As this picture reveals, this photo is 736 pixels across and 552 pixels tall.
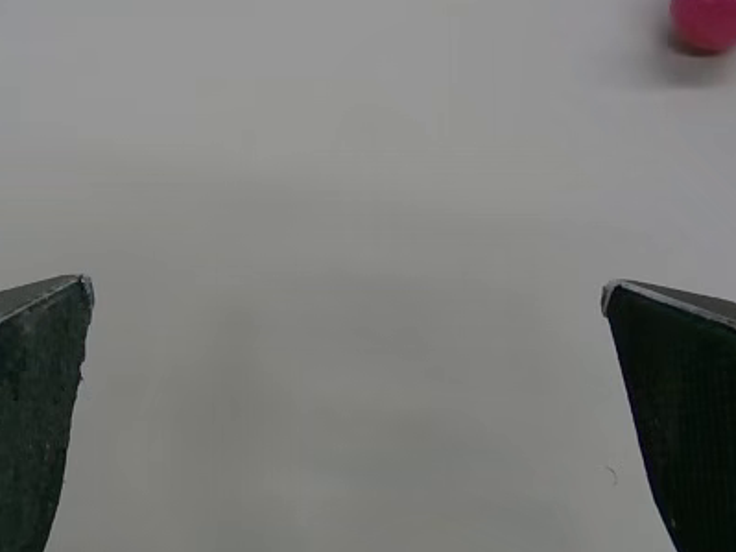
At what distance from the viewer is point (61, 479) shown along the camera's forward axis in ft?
0.268

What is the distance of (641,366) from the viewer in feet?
0.300

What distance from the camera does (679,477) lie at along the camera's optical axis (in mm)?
81

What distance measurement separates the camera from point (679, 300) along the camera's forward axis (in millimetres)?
86

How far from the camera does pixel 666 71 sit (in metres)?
0.194

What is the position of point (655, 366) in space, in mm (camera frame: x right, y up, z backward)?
(34, -11, -88)

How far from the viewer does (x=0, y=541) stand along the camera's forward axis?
6.4cm

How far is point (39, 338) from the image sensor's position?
0.077 m

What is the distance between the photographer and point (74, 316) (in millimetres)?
90

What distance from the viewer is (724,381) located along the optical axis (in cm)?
7.4
